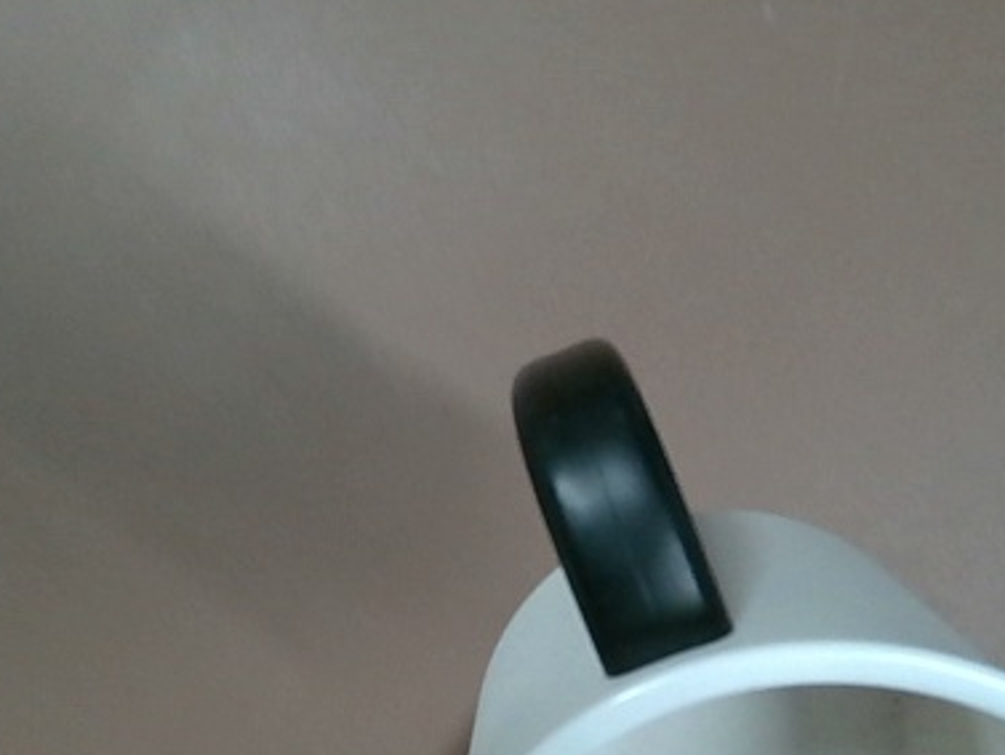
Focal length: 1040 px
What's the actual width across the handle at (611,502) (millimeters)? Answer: 15 millimeters
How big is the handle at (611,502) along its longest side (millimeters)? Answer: 37 millimeters
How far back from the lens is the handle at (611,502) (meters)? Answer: 0.113 meters
